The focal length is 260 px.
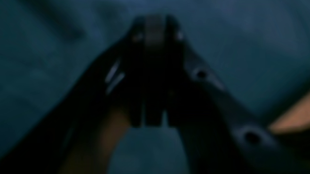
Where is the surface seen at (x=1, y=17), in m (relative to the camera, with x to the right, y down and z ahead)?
(-0.184, -0.083, 0.298)

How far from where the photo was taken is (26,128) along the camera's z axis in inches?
10.60

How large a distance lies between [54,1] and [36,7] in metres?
0.023

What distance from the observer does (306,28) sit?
10.38 inches

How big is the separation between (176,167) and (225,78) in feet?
0.324

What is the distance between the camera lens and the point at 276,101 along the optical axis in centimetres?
25.4

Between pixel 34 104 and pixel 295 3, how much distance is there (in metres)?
0.301

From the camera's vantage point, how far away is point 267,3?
27.3 centimetres

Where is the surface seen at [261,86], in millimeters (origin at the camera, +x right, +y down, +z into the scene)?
(107, -1, 256)

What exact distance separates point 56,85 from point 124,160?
107mm

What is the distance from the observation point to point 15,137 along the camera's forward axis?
0.881 feet

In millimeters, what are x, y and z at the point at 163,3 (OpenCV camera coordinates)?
(10, -95, 283)

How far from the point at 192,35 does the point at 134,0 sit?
0.259 ft

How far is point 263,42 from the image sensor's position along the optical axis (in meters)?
0.265

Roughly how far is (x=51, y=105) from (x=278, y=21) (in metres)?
0.258

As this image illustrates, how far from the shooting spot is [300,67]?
258 millimetres

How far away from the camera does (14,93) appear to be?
0.278 meters

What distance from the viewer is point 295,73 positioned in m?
0.258
